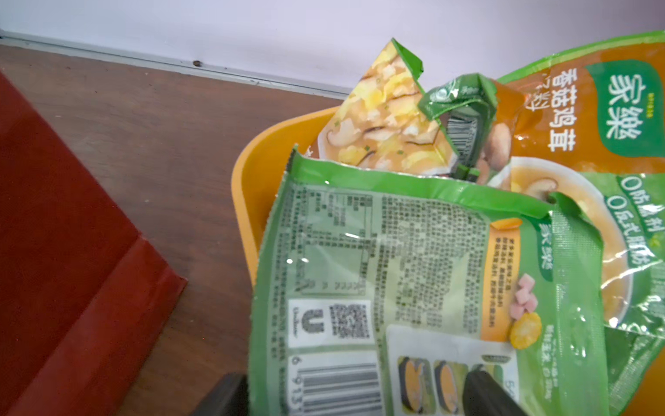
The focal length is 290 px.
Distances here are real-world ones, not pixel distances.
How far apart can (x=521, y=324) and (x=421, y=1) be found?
0.921 ft

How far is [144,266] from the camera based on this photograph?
15.4 cm

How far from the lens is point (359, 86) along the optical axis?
0.18 m

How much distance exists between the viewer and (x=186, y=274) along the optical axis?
210mm

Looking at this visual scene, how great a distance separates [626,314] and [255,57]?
0.39 metres

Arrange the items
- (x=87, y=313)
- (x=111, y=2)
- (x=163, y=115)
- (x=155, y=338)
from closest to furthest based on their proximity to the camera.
(x=87, y=313), (x=155, y=338), (x=163, y=115), (x=111, y=2)

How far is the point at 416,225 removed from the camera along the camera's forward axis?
0.11m

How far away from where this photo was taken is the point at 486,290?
115 mm

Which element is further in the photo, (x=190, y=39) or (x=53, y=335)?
(x=190, y=39)

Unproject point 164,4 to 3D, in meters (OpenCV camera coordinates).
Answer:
(-0.195, -0.221, 0.348)

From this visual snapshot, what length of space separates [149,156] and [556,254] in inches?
12.61

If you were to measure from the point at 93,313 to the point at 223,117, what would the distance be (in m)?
0.23

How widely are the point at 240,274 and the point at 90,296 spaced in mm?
93

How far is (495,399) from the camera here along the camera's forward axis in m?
0.08

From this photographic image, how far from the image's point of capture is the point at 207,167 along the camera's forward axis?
0.899 ft

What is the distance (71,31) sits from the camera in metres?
0.41

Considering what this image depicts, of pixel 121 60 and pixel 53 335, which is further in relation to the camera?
pixel 121 60

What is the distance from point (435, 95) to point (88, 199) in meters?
0.17

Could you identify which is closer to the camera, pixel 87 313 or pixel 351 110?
pixel 87 313

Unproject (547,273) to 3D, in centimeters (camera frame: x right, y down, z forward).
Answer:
(9.4, 2.7, 12.3)

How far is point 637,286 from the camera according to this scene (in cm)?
12.8

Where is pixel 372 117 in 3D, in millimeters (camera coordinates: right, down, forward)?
(24, -50, 172)

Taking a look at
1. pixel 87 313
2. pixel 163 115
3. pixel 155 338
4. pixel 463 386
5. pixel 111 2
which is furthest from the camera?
pixel 111 2
